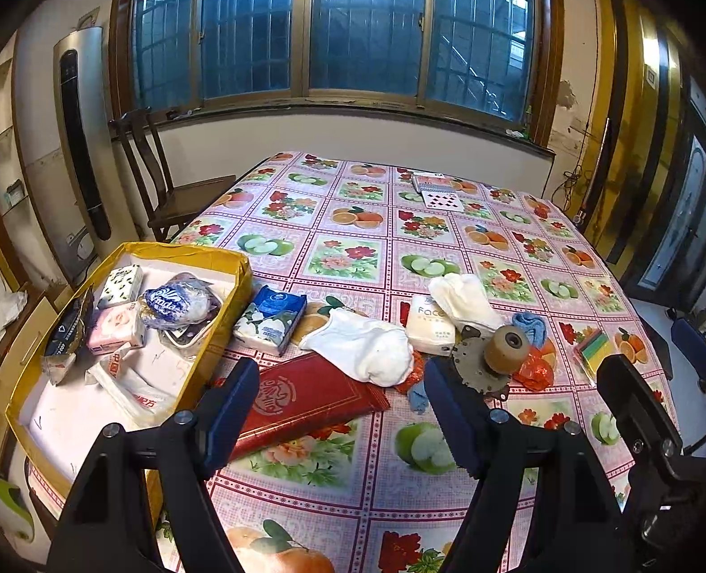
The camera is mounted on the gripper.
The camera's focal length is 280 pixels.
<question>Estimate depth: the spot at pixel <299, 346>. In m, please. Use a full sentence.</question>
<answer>The estimated depth of the spot at pixel <299, 346> from the camera is 0.266 metres.</answer>
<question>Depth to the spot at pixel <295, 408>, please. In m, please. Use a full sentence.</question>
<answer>Looking through the camera, the spot at pixel <295, 408> is about 0.199 metres away.</answer>
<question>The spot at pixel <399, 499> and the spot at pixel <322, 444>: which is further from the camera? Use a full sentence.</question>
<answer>When the spot at pixel <399, 499> and the spot at pixel <322, 444> are compared by camera distance, the farther is the spot at pixel <322, 444>.</answer>
